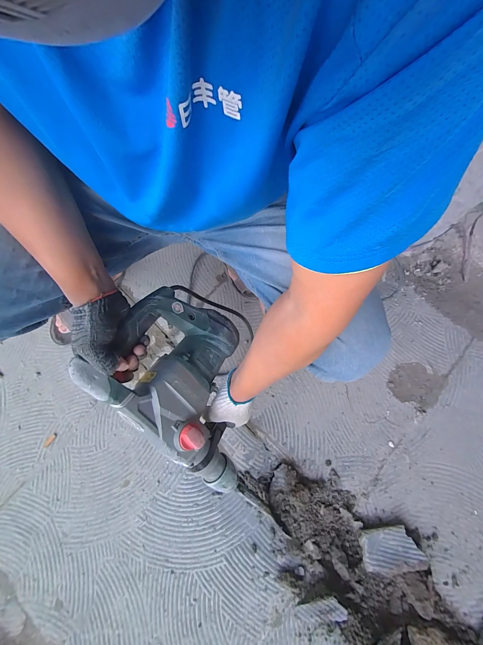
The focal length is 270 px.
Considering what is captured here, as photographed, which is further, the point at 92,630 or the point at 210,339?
the point at 92,630

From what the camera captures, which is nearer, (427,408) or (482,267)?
(427,408)

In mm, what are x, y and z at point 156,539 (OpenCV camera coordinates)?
(-188, 479, 592)

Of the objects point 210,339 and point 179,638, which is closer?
point 210,339

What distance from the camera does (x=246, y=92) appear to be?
149 millimetres

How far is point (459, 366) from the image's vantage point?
0.678 meters

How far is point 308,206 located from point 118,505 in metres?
0.731

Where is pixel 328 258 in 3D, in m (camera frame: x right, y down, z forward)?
(0.064, -0.047, 0.197)

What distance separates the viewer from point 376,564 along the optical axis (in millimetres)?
555

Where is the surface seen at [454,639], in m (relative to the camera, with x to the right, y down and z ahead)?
(0.413, 0.614, 0.518)

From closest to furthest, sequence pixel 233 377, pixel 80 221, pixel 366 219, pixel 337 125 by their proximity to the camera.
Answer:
1. pixel 337 125
2. pixel 366 219
3. pixel 80 221
4. pixel 233 377

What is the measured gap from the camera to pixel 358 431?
2.122 ft

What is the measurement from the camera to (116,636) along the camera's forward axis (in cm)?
54.4

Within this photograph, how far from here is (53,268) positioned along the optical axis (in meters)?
0.327

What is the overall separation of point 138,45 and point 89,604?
88.4 cm

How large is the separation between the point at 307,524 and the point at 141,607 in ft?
1.262

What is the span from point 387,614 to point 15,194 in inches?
38.69

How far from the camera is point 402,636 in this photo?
0.535 metres

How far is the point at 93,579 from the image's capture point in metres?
0.570

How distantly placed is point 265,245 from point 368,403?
1.635ft

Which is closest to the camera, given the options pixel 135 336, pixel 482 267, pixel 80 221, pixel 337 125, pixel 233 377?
pixel 337 125

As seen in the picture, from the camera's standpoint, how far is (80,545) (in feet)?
1.925

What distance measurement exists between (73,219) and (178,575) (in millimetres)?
714
